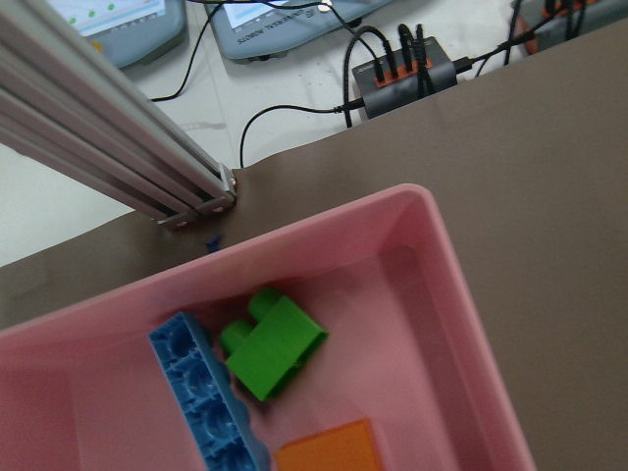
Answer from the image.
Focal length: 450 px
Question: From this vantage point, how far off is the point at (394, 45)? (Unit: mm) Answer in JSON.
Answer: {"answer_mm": 512}

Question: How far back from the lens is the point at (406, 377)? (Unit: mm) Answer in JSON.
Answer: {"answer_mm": 324}

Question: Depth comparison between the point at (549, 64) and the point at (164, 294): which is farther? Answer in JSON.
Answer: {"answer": "point at (549, 64)"}

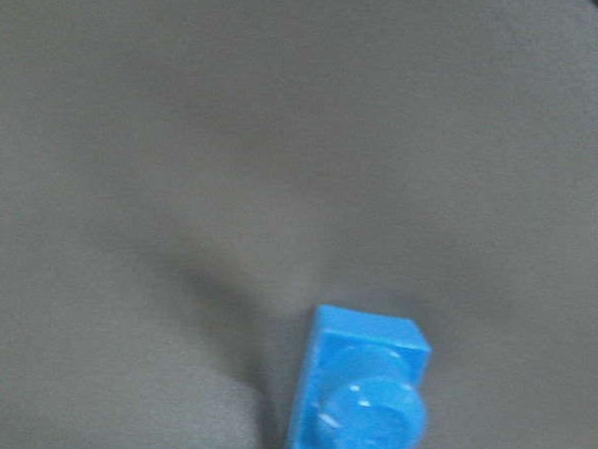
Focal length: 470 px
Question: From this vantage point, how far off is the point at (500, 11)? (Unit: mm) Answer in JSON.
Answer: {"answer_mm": 143}

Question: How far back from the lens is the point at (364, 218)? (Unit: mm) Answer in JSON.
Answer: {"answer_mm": 156}

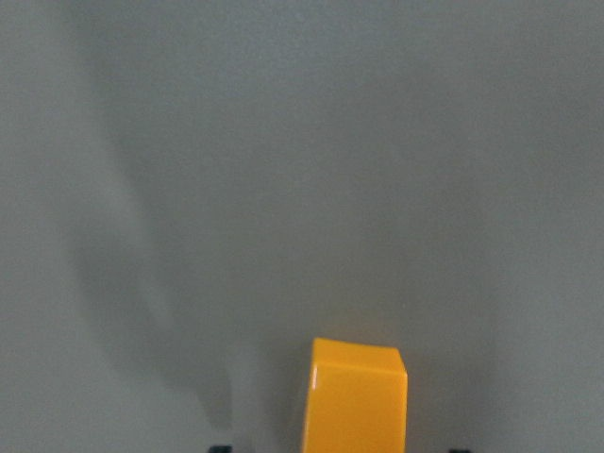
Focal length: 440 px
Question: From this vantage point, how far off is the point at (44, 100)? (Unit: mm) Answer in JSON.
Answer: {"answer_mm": 154}

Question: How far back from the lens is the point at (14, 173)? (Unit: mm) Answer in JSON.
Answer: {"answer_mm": 158}

